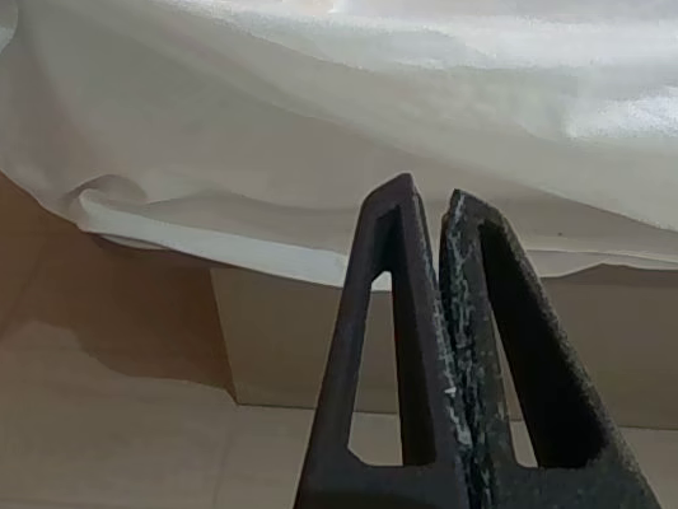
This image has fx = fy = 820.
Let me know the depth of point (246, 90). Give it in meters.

Around 0.497 meters.

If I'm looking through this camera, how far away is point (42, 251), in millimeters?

1102 millimeters from the camera.

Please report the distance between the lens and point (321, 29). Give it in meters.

Close to 0.473 meters.

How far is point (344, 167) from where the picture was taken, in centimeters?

It's 53.6 centimeters away.

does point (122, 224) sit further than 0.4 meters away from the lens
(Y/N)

Y

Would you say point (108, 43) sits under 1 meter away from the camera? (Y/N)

Y

